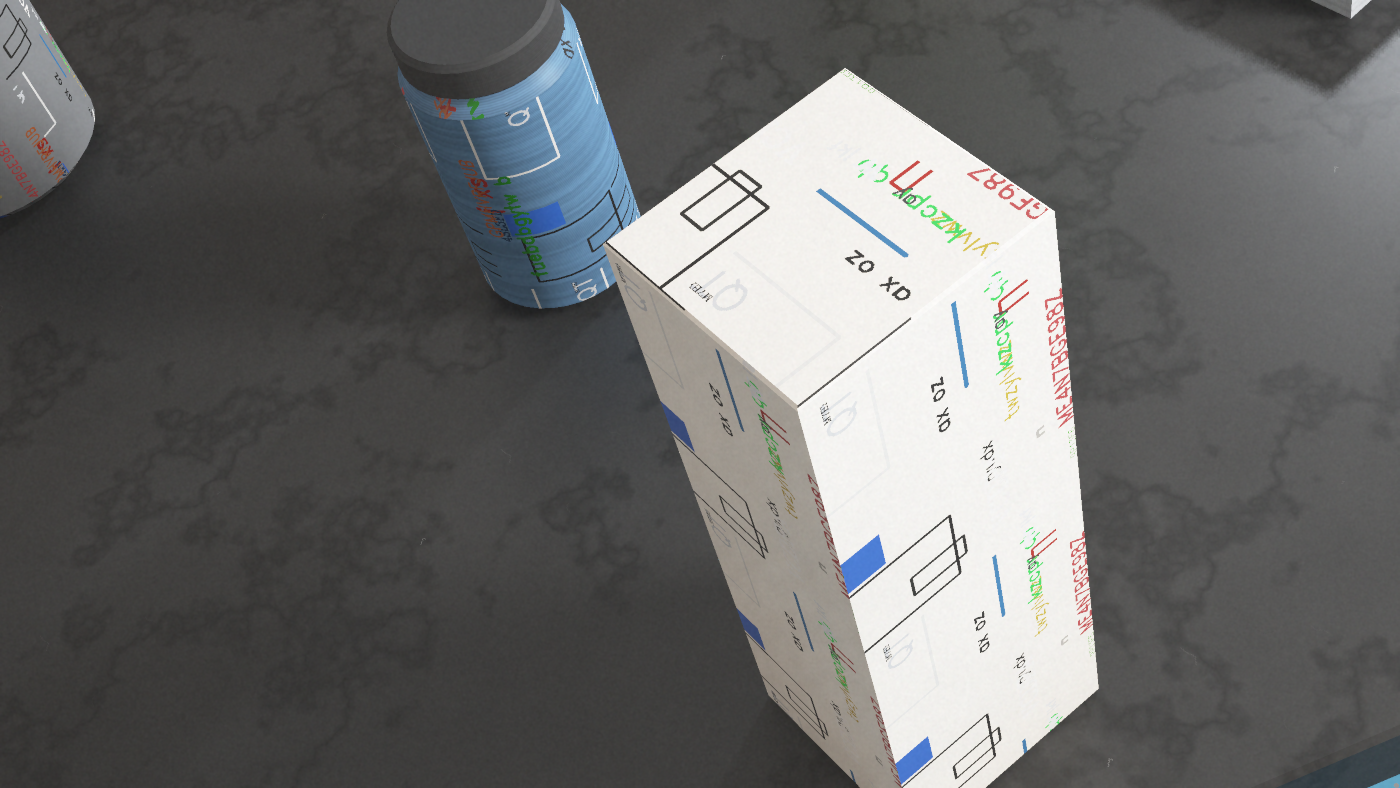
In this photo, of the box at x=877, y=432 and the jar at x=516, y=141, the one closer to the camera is the box.
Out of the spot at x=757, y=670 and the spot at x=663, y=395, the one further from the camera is the spot at x=757, y=670.
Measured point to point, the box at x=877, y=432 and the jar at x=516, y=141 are 25.5 centimeters apart.
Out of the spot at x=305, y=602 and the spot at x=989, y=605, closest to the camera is the spot at x=989, y=605.
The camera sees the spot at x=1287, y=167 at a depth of 66.9 centimeters.
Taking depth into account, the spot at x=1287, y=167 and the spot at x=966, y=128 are 11.5 centimeters apart.
